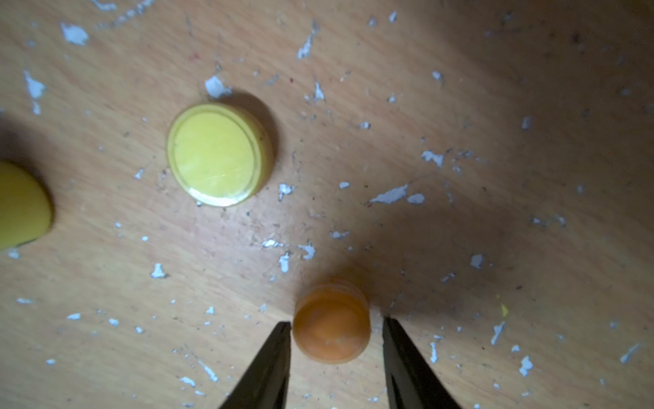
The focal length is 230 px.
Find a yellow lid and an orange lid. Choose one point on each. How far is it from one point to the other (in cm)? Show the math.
Yellow lid: at (218, 153), depth ≈ 7.8 cm
Orange lid: at (332, 331), depth ≈ 8.8 cm
Difference in the image plane ≈ 7.4 cm
Depth difference = 8.8 - 7.8 = 1.0 cm
Total distance = √(difference in the image plane² + depth difference²) = √(7.4² + 1.0²) = 7.5 cm
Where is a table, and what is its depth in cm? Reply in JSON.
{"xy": [478, 106], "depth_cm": 7.9}
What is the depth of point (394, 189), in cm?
8.8
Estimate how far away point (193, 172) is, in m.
0.079
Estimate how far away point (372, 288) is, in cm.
10.0
